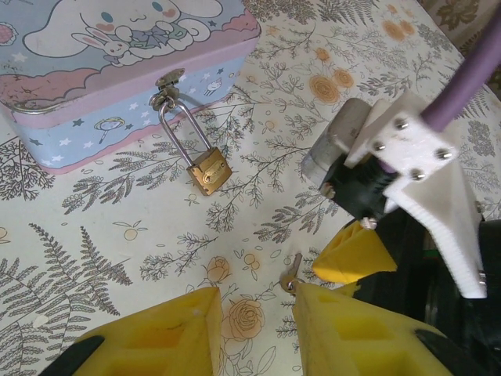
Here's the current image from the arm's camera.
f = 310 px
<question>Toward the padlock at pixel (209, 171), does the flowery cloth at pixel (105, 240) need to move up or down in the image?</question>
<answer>up</answer>
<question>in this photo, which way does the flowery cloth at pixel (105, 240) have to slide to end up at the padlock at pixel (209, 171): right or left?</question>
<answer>right</answer>
